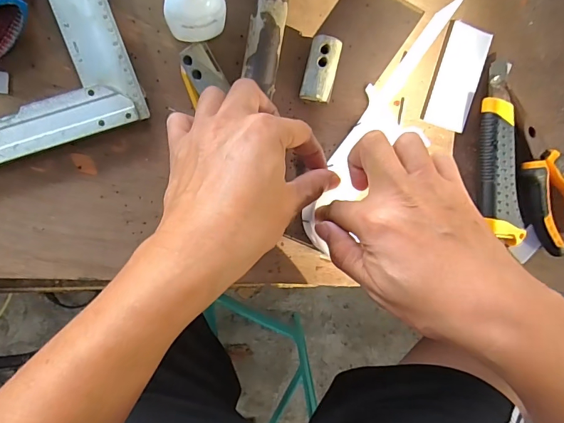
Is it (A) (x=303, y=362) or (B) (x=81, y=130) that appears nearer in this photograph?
(B) (x=81, y=130)

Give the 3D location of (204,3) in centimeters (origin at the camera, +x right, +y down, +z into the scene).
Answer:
(-5.3, -14.1, 27.0)

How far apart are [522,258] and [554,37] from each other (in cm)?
21.0

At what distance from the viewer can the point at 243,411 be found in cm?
118.4

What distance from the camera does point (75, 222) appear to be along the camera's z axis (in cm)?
32.5

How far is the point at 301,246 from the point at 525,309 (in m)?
0.182

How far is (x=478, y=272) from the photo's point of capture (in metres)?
0.229

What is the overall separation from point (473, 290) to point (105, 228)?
10.81 inches

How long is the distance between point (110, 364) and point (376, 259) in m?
0.160

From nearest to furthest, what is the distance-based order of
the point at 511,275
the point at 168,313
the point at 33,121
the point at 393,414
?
the point at 168,313, the point at 511,275, the point at 33,121, the point at 393,414

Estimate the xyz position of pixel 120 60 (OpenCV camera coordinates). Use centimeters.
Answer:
(-12.4, -11.6, 30.7)

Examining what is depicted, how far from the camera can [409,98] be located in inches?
14.11

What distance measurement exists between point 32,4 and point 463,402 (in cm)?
56.4

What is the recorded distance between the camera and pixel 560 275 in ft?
1.316

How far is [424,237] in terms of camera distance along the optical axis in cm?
24.2

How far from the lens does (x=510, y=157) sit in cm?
35.9

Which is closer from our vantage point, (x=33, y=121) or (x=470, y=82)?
(x=33, y=121)

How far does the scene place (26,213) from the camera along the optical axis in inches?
12.51

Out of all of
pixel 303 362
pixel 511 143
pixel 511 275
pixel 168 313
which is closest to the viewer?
pixel 168 313

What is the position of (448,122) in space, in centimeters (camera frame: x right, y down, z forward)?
(15.3, -8.1, 36.5)

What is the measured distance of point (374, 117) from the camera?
0.353m

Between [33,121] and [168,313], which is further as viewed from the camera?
[33,121]

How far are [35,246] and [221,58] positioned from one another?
0.703ft
